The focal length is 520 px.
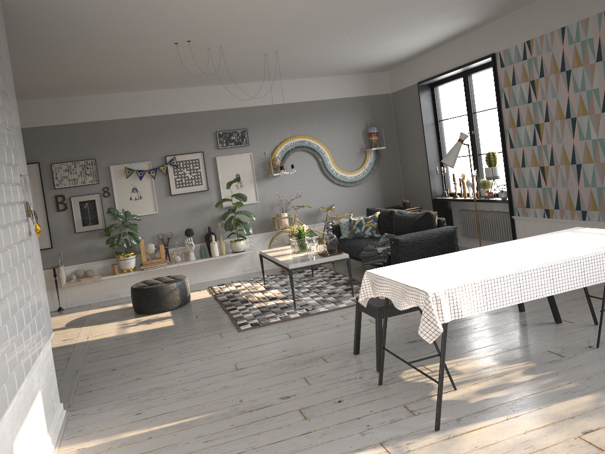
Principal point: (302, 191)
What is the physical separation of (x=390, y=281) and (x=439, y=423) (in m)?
0.83

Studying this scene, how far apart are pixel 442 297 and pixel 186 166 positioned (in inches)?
230

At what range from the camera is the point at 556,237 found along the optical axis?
151 inches

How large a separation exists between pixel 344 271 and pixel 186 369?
351 centimetres

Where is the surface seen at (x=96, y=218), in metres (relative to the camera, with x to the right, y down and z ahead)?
(-3.00, 0.40, 7.62)

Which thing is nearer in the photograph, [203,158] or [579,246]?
[579,246]

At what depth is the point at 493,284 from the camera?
293 centimetres

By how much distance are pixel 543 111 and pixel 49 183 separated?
6.55m

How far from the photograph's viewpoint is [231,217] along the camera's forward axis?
8.01 m

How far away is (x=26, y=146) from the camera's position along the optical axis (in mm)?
7367

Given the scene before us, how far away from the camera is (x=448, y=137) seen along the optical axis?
8.33 m

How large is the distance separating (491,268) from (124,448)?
2.47 meters

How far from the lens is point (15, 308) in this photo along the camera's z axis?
9.38 feet

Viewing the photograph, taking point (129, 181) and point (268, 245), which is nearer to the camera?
point (129, 181)

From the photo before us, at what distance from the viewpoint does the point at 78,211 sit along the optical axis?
7.54 metres

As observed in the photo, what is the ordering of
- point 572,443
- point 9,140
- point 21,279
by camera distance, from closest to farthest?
point 572,443 < point 21,279 < point 9,140

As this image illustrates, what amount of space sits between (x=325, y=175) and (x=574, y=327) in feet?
16.7

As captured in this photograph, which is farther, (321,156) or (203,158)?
(321,156)

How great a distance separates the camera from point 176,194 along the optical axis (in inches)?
313

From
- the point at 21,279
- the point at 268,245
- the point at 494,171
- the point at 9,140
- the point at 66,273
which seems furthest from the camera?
the point at 268,245

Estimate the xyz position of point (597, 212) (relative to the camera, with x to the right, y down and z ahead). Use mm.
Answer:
(3007, 217, 5336)

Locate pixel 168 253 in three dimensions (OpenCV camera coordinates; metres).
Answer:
(-2.03, 0.94, 7.91)

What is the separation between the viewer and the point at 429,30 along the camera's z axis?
6.39 metres
